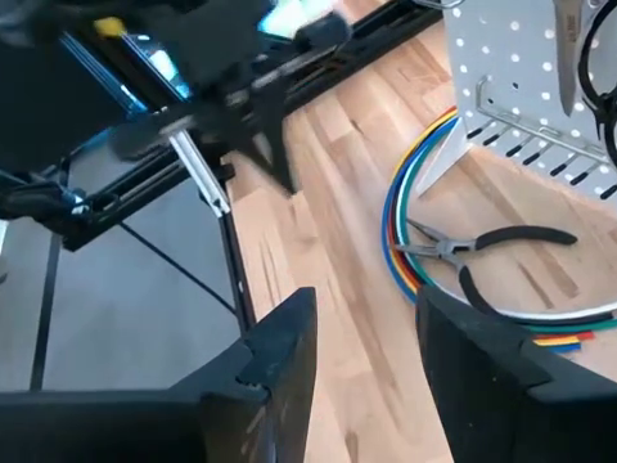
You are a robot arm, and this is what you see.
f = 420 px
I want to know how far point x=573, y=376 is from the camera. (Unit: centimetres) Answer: Roughly 6 centimetres.
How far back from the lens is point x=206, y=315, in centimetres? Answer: Roughly 146 centimetres.
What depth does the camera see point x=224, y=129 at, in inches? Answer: Roughly 11 inches.
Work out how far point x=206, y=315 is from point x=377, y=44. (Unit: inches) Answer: Roughly 46 inches.
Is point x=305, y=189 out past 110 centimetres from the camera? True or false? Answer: False.
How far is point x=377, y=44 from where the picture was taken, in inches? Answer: Roughly 21 inches.
